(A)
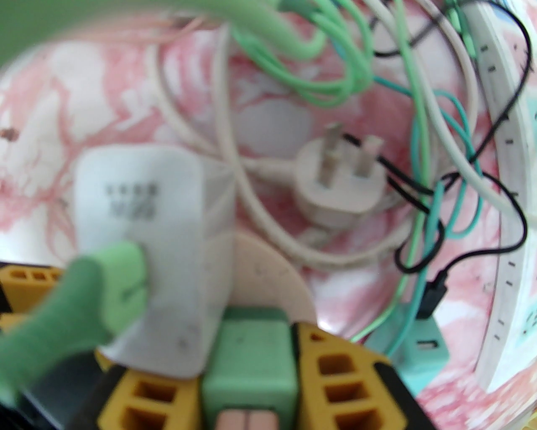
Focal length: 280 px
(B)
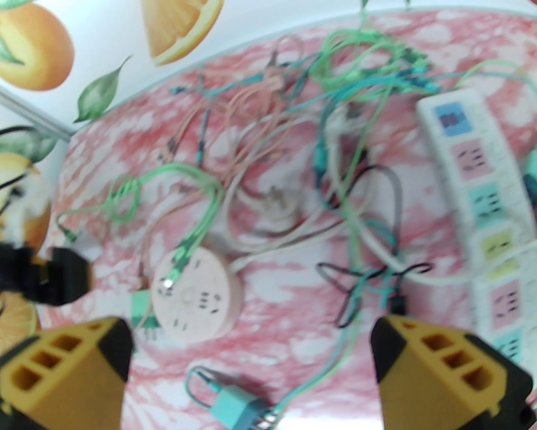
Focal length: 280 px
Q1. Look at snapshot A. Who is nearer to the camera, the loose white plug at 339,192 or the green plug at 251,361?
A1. the green plug

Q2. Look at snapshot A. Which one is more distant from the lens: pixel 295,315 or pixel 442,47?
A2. pixel 442,47

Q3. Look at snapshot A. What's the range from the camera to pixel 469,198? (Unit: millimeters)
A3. 117mm

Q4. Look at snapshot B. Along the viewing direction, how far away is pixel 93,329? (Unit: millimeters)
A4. 75mm

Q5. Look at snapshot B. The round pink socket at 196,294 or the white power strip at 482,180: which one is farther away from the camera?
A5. the round pink socket

